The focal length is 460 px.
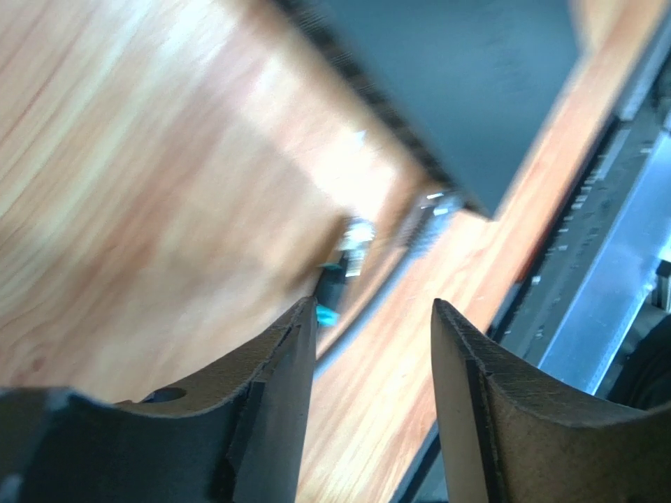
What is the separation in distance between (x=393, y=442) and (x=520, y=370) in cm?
22.9

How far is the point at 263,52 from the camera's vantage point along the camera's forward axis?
13.4 centimetres

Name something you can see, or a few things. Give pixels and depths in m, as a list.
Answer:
- switch (470, 84): 0.169 m

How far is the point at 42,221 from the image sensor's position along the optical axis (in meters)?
0.11

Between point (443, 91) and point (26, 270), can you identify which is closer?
point (26, 270)

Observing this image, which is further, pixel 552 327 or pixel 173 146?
pixel 552 327

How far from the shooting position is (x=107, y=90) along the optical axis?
11.2cm

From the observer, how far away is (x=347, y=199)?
180 mm

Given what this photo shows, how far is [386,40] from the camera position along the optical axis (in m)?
0.14

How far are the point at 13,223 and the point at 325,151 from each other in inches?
3.65

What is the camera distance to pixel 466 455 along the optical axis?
8.7 centimetres

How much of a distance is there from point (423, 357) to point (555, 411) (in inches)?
8.55

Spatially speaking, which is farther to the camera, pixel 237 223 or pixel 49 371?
pixel 237 223

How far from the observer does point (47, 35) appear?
0.333 feet

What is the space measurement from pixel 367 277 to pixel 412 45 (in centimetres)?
10.1

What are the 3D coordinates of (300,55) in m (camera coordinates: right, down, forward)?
(-0.011, -0.061, 0.142)

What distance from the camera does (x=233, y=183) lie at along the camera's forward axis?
143 millimetres

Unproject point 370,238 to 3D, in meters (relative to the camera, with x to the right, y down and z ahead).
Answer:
(0.016, -0.006, 0.196)
